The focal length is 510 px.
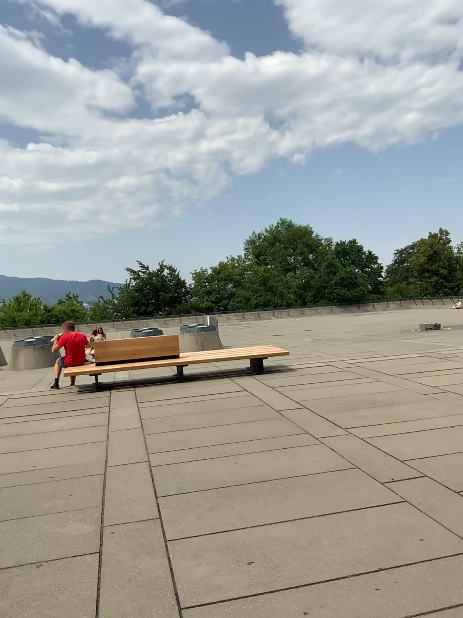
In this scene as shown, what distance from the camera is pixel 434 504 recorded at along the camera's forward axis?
3459mm

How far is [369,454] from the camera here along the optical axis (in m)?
4.55

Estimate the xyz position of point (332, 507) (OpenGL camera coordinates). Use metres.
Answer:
(0.69, -1.37, -3.53)

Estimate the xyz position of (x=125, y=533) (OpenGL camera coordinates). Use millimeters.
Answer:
(-695, -1468, -3338)

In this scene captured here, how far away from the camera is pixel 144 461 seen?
4773 mm

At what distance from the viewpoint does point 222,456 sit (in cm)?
475

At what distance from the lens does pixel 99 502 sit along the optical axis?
152 inches

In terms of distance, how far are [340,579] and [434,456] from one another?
2.05 meters

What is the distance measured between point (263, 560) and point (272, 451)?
192 centimetres

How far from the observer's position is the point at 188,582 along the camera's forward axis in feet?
8.99

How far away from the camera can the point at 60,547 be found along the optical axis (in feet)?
10.5

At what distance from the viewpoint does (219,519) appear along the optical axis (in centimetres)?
345

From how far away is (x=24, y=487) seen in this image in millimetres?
4219

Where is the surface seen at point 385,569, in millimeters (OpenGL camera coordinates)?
(815, -1393, -2729)
